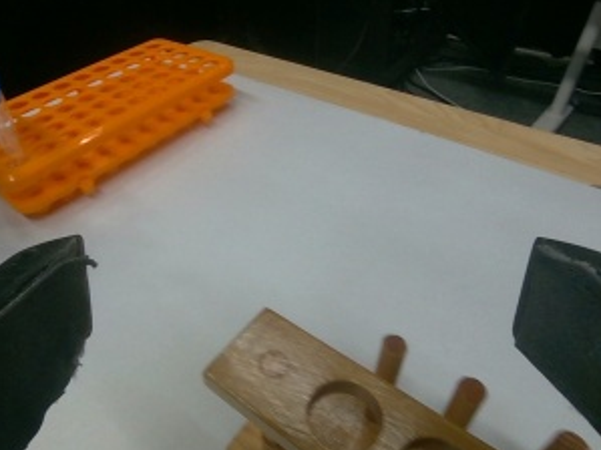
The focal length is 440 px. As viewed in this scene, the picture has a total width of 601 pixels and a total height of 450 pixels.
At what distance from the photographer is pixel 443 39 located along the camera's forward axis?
200.7 cm

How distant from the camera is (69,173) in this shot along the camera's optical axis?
33.5 cm

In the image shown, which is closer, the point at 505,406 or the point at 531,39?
the point at 505,406

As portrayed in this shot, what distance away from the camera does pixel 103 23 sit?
3.875 ft

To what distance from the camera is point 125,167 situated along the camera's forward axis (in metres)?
0.38

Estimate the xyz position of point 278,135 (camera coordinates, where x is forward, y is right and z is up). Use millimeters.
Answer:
(409, -22, 84)

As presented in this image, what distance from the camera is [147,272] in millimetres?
288

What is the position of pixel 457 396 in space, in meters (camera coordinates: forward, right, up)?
(0.158, 0.054, -0.060)

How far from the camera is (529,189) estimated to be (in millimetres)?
347

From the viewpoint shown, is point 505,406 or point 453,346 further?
point 453,346

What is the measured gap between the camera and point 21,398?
2.39 inches

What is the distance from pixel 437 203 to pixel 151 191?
224 mm

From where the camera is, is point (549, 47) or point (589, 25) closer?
point (589, 25)

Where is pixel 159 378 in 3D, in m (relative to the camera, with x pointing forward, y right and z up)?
(0.232, -0.077, -0.084)

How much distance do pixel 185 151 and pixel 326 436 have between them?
0.31m

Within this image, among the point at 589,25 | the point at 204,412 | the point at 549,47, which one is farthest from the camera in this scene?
the point at 549,47

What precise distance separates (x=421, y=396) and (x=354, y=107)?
33.2 cm

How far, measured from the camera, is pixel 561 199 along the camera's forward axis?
0.34 meters

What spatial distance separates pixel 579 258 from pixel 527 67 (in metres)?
2.14

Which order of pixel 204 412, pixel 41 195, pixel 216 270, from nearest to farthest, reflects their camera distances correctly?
pixel 204 412 → pixel 216 270 → pixel 41 195

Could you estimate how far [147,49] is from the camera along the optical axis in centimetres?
45.4

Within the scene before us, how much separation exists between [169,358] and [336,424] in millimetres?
135

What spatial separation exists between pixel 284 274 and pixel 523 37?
6.688ft
